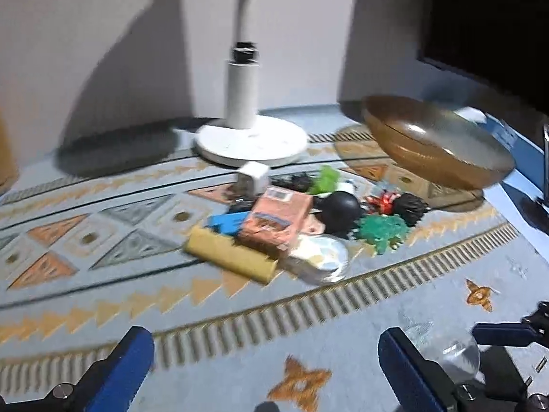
In camera coordinates, the black ball at pixel column 340, row 209 has a depth of 26.3 cm.
The physical width of the black ball at pixel column 340, row 209 comes out to 3.9 cm.
The camera is separated from the brown bowl by 28.3 cm.
